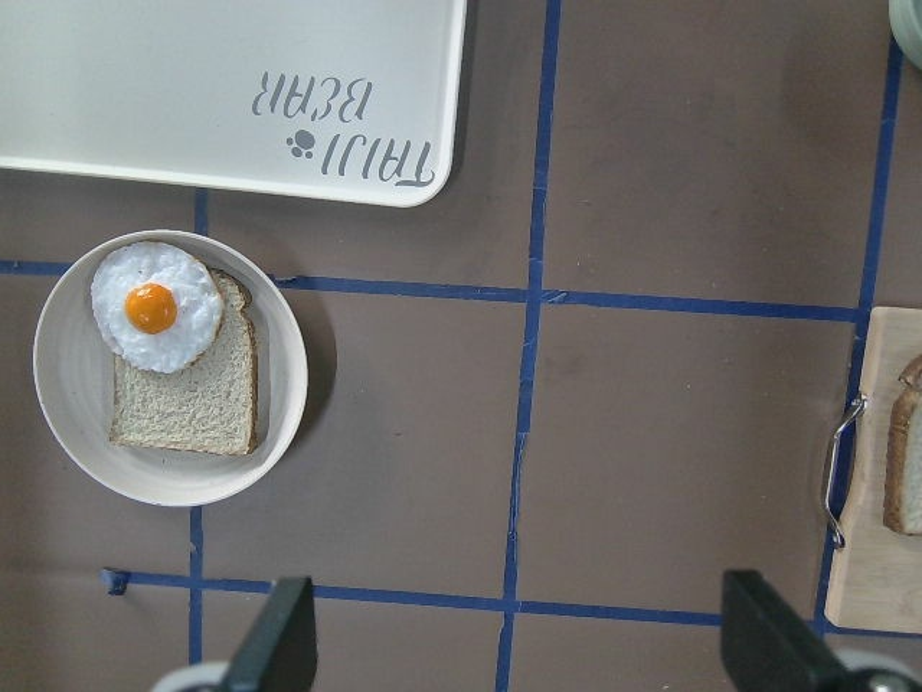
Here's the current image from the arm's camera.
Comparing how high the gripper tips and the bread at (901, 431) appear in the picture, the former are lower.
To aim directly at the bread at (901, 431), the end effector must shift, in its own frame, down.
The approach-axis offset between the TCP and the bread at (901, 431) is 11.9 in.
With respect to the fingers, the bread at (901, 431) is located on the right.
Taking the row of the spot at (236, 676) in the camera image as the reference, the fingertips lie above it.
